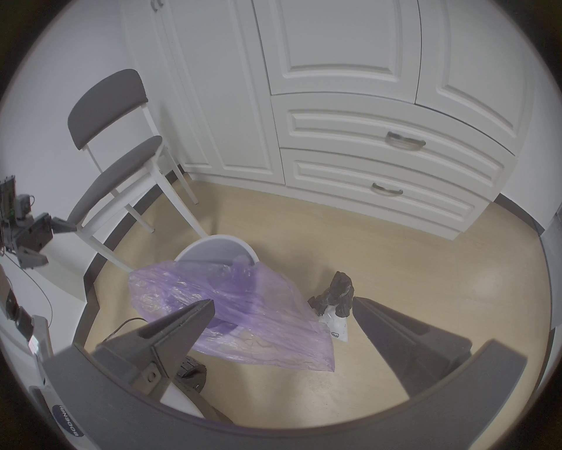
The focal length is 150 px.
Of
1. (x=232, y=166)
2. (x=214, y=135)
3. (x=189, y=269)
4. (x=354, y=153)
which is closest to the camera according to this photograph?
(x=189, y=269)

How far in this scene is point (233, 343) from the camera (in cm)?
18.1

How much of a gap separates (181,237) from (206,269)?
1.714ft

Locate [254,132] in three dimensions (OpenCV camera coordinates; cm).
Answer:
(-9.7, -34.4, 50.6)

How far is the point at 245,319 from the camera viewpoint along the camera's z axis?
20.7 centimetres

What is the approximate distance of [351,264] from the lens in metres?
0.48

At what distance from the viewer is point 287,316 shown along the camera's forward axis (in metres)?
0.20

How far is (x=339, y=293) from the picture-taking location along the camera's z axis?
300mm

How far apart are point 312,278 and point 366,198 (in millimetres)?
351

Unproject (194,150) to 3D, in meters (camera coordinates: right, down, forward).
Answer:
(-0.481, -0.417, 0.723)

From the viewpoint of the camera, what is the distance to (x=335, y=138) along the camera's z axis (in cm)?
40.1

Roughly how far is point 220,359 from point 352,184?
72.6cm

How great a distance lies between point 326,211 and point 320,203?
4.7cm

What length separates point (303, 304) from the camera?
0.20 metres

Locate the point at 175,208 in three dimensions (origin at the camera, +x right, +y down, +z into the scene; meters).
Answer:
(-0.667, -0.106, 0.838)

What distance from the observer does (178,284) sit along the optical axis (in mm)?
252

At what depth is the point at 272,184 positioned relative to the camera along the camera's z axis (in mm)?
704

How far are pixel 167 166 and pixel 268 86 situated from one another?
1035mm

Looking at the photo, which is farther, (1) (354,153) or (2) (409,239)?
(2) (409,239)

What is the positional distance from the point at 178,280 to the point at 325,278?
41.2 centimetres

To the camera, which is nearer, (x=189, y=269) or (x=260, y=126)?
(x=189, y=269)

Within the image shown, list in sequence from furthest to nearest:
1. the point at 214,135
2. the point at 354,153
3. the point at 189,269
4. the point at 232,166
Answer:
1. the point at 232,166
2. the point at 214,135
3. the point at 354,153
4. the point at 189,269

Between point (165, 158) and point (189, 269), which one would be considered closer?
point (189, 269)
